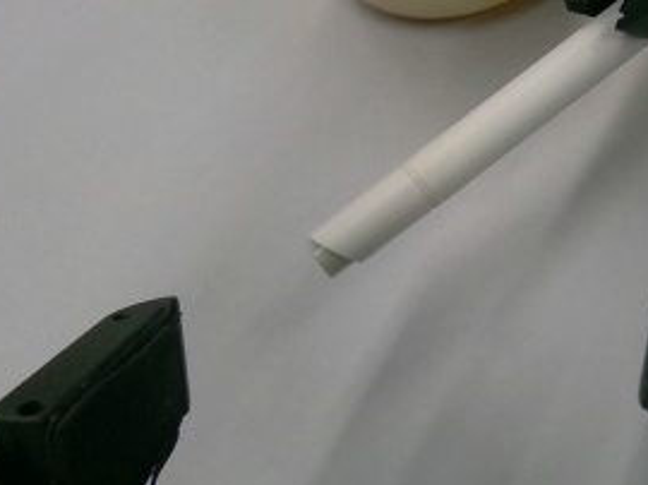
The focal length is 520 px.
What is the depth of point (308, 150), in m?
0.195
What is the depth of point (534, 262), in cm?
15.6
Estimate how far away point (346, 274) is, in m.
0.169
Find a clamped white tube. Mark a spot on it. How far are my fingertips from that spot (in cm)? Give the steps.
Where the fingertips would meet: at (404, 323), depth: about 11.4 cm
Clamped white tube: at (598, 49), depth: about 11.3 cm
Forward = object depth - fingertip depth = 11.3 - 11.4 = -0.1 cm
Right of the fingertips: about 4.3 cm
Down from the fingertips: about -6.0 cm
Total distance = sqrt(forward^2 + right^2 + down^2) = sqrt((-0.1)^2 + 4.3^2 + (-6.0)^2) = 7.4 cm
